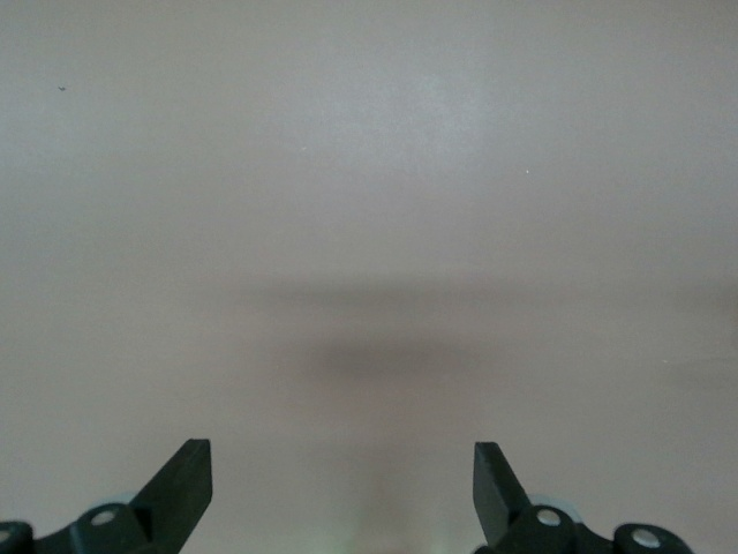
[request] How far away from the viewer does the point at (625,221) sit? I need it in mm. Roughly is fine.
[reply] 538 millimeters.
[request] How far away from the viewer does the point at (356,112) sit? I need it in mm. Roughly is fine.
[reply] 533 millimeters.
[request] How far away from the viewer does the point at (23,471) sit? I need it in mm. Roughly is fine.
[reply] 667 millimeters.
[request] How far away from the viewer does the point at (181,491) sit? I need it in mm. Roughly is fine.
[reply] 129 millimeters.
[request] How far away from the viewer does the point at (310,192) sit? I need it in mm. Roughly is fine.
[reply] 556 millimeters.
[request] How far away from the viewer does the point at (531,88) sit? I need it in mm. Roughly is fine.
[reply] 514 millimeters.
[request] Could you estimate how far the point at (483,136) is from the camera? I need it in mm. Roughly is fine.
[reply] 529 millimeters.
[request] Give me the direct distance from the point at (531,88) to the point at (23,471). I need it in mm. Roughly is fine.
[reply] 885 millimeters.
